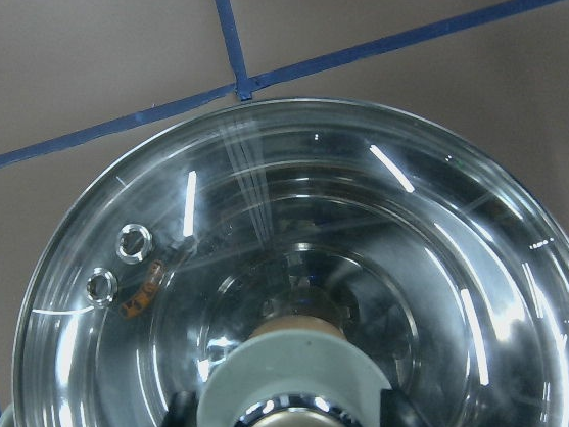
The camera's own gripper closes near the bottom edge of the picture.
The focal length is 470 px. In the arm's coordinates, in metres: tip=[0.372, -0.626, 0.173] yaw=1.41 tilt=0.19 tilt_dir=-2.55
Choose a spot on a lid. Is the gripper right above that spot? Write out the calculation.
Lid: at (252, 199)
Going straight down, the gripper lands at: (287, 417)
Error right in the image: about -0.017 m
Error up in the image: about 0.082 m
Image right, in the arm's axes = (cos(yaw), sin(yaw)) = (cos(1.41), sin(1.41)) = (0.160, 0.987)
Image up, in the arm's axes = (-sin(yaw), cos(yaw)) = (-0.987, 0.160)
Move = error right * image right + error up * image up = -0.017 * (0.160, 0.987) + 0.082 * (-0.987, 0.160) = (-0.084, -0.004) m
Goal = tip + move = (0.372, -0.626) + (-0.084, -0.004) = (0.288, -0.630) m
Length of the move = sqrt((-0.084)^2 + (-0.004)^2) = 0.084 m
Lined up (within 0.02 m)? 0.084 >= 0.02, so no
